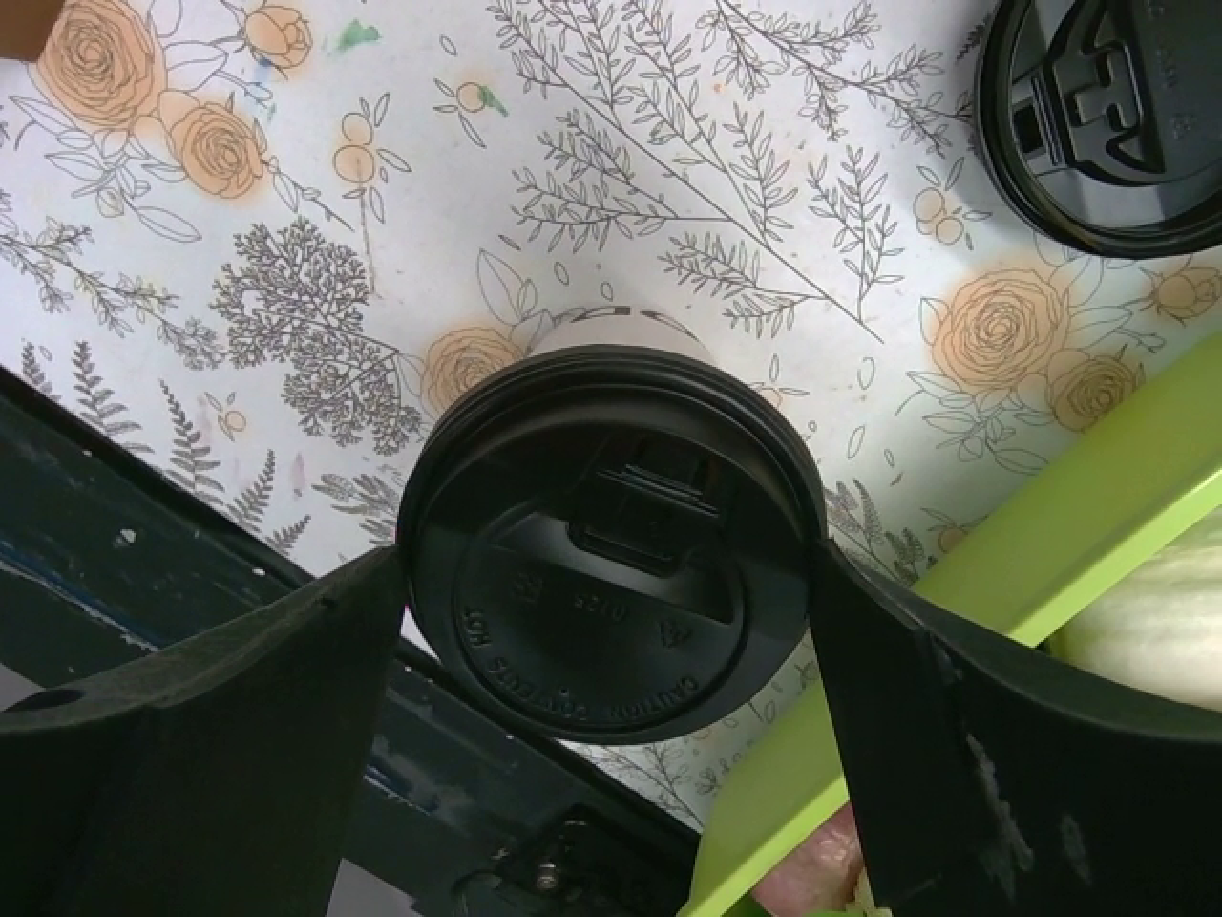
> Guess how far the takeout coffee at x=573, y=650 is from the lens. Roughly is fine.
16 cm.
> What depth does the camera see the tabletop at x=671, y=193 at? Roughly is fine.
23 cm.
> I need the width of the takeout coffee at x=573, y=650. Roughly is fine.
8 cm.
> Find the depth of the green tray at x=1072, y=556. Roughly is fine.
20 cm.
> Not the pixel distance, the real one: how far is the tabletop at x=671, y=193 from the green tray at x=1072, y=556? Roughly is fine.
15 cm.
